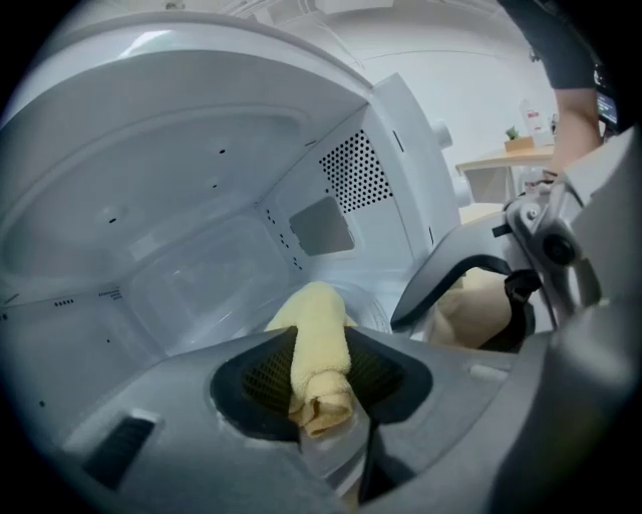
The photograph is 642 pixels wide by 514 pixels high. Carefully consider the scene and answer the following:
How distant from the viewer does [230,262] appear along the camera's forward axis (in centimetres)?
24.8

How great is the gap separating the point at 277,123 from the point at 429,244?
0.167 meters

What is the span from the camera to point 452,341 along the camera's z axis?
11.0 cm

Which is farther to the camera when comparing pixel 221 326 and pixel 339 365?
pixel 221 326

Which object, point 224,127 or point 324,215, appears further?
point 324,215

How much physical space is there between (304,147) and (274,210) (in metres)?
0.129

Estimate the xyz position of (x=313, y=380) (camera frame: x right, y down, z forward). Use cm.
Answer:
(-0.4, 7.0, 7.0)

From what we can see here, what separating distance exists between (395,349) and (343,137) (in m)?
0.161

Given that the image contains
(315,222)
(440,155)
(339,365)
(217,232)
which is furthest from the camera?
(217,232)

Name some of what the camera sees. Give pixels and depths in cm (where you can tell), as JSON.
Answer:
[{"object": "yellow cloth", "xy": [321, 345], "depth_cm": 7.9}, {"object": "white microwave", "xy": [201, 191], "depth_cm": 13.7}, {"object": "desk", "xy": [502, 162]}, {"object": "plant", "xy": [515, 135]}, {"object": "glass plate", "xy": [375, 303]}]

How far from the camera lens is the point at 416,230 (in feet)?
0.397

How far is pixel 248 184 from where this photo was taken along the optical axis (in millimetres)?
174

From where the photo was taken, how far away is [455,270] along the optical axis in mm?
78

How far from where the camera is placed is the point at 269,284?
29.1 centimetres

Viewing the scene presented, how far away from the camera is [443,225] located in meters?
0.136

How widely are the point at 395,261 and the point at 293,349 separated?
12.7 cm

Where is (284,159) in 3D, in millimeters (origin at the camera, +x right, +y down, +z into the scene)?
(-40, -106, 148)

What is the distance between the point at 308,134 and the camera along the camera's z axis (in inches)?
4.46
